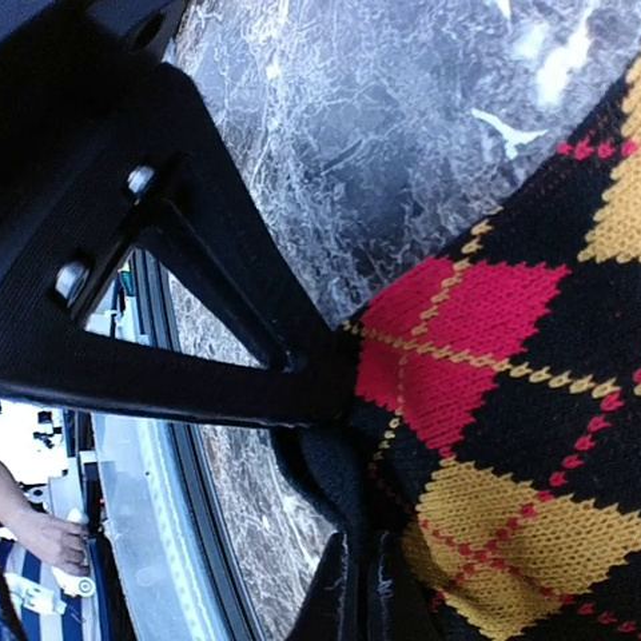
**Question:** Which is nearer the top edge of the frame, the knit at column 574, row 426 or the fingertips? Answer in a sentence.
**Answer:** The knit at column 574, row 426 is nearer the top of the frame than the fingertips.

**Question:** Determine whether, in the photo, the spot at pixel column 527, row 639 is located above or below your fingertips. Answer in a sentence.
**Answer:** The spot at pixel column 527, row 639 appears below the fingertips in the photo.

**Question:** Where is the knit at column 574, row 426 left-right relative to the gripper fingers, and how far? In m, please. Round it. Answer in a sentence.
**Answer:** The left/right gap between the gripper fingers and the knit at column 574, row 426 measures 0.03 m to the right.

